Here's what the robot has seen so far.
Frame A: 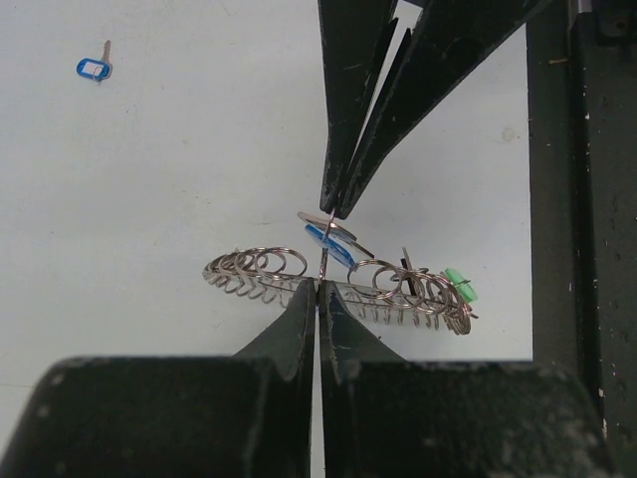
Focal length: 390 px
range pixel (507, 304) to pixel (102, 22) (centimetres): 54.7
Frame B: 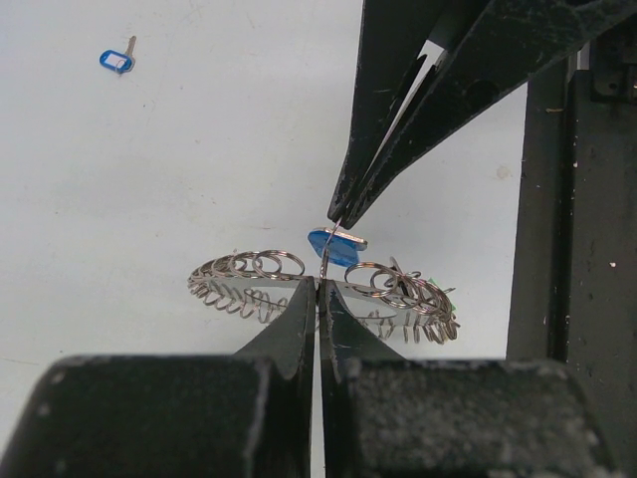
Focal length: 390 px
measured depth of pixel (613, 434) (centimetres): 27.6
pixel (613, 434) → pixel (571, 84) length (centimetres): 30.3
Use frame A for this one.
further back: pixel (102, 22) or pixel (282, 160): pixel (102, 22)
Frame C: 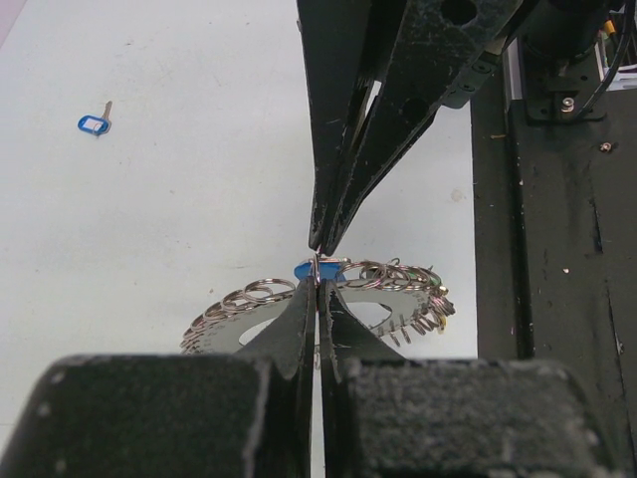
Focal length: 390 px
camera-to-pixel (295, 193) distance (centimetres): 41.0
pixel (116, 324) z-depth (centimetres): 39.0
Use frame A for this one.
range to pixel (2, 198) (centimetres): 44.0
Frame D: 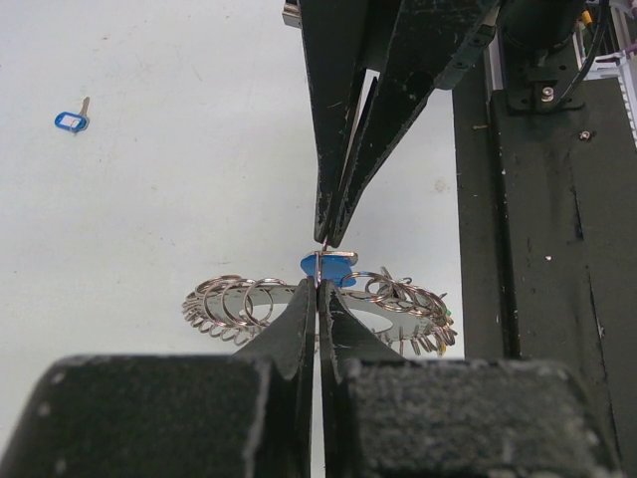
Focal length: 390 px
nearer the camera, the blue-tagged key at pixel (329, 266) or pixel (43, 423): pixel (43, 423)
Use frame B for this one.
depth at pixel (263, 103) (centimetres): 41.6
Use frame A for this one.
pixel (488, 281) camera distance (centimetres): 30.3
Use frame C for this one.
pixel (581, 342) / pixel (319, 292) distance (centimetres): 27.8
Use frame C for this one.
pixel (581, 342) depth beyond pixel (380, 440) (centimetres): 27.5
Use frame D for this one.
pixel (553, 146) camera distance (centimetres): 36.6
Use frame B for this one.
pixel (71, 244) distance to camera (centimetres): 40.8
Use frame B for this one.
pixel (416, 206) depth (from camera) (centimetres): 35.5
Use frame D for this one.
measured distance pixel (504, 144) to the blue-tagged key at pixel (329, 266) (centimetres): 28.1
